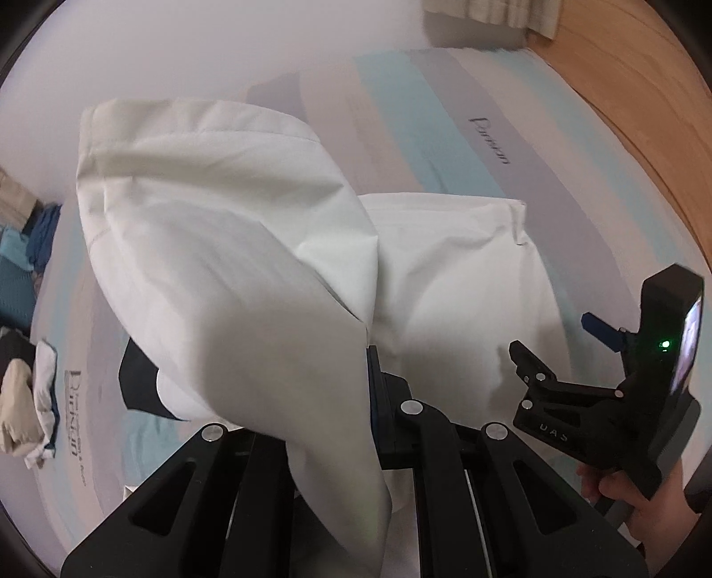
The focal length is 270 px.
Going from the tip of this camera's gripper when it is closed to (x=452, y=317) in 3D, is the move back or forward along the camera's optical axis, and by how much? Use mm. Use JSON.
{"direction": "forward", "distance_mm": 130}

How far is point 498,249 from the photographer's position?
27.7cm

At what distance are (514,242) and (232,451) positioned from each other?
1.080 feet

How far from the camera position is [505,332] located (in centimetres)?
25.6

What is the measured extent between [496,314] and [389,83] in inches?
20.70

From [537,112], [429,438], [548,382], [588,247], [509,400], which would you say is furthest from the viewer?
[537,112]

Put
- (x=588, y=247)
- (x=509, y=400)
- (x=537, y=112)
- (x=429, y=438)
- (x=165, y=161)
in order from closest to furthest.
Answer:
(x=429, y=438), (x=165, y=161), (x=509, y=400), (x=588, y=247), (x=537, y=112)

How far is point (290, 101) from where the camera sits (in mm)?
480

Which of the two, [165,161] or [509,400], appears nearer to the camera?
[165,161]

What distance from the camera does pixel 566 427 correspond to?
0.117 meters

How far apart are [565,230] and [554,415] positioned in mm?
310

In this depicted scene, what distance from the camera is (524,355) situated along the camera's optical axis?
0.183 metres

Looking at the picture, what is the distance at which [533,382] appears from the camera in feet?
0.536

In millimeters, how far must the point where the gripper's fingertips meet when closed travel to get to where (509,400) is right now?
205

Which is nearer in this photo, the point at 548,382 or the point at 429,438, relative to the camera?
the point at 429,438

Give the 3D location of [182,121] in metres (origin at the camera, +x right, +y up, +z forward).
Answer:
(-0.108, 0.107, 0.119)

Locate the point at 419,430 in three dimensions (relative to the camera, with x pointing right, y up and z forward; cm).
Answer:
(1.9, -4.0, 7.0)

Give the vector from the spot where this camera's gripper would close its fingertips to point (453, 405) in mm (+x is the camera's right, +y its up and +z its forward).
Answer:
(97, -76, 107)

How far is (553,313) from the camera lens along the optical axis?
26.5cm

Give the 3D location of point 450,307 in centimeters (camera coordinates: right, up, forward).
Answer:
(9.6, -1.6, 26.3)

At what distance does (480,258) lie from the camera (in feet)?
0.904

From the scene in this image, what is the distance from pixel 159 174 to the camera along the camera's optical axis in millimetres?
117

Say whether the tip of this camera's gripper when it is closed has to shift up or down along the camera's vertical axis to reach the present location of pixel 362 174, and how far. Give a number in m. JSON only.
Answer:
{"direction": "up", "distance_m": 0.215}

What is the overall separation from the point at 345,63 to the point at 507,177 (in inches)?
19.59

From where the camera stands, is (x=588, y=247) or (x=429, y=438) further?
(x=588, y=247)

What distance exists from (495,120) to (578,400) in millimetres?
517
